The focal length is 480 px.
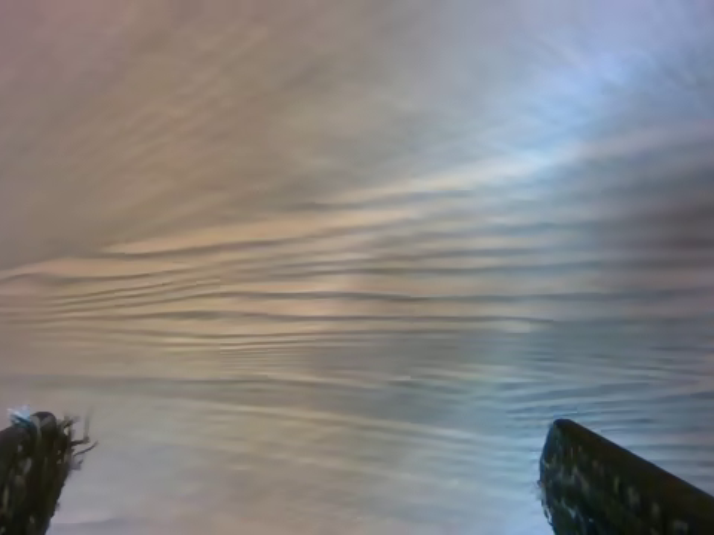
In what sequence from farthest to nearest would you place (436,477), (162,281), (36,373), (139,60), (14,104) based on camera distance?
1. (36,373)
2. (14,104)
3. (162,281)
4. (139,60)
5. (436,477)

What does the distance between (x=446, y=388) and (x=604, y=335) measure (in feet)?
0.173

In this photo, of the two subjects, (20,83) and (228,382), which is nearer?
(228,382)

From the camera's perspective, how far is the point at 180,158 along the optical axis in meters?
0.205

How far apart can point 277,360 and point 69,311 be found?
0.484 feet

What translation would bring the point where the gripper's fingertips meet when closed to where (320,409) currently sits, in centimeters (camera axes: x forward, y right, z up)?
(10.4, -0.6, -2.4)

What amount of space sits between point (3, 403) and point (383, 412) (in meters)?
0.302

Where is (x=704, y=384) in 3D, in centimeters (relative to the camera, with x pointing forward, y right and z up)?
(13.9, 9.3, -3.2)

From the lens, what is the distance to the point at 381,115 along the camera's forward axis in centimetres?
16.2

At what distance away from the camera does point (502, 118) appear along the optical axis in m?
0.147

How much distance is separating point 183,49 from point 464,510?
0.210 meters

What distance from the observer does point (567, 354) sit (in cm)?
15.2

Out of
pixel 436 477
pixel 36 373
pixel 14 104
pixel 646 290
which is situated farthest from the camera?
pixel 36 373

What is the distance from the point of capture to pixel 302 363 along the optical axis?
198 millimetres

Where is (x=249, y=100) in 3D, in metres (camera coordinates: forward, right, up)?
(0.184, -0.042, 0.065)

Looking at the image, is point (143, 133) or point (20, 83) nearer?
point (143, 133)

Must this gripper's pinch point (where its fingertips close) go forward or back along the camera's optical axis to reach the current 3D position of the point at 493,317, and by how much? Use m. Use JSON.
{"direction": "forward", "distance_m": 0.066}

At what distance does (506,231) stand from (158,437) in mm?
208

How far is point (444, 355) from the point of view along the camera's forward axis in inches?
6.70

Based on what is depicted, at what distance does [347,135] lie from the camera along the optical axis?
0.169 metres

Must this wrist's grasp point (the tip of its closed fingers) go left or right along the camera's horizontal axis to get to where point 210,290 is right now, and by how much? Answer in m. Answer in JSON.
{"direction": "left", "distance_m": 0.057}

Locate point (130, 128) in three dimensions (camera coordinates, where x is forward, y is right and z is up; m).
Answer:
(0.215, -0.106, 0.065)

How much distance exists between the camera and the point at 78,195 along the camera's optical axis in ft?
0.791

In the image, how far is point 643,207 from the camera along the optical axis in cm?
13.7

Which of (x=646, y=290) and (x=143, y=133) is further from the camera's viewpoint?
(x=143, y=133)

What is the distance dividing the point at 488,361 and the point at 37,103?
10.11 inches

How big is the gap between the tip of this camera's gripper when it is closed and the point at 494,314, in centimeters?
8.6
